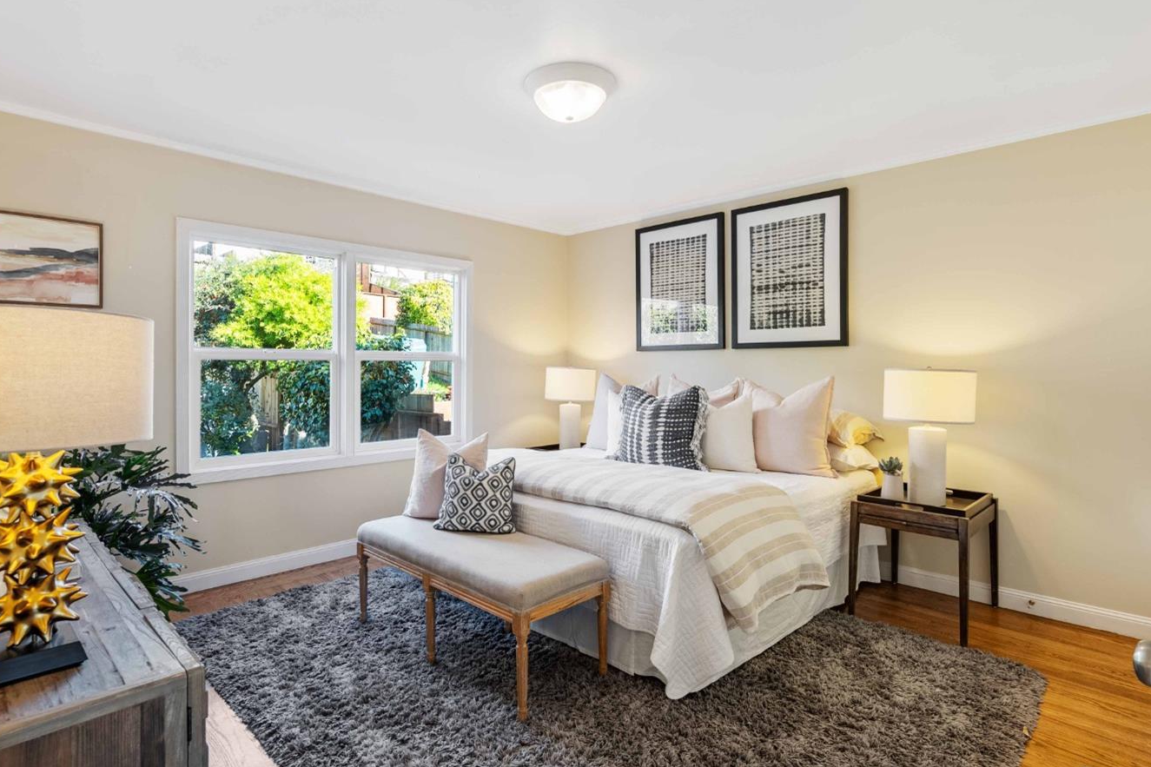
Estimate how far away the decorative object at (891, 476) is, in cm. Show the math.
Edge pixels: (891, 456), (893, 500)
Real size ~ 22.4 cm
Size in the image = sqrt((893 - 891)**2 + (500 - 456)**2) = 44 px
Focal length ~ 580 px
Distance = focal length * real size / size in the image = 580 * 22.4 / 44 = 295.3 cm
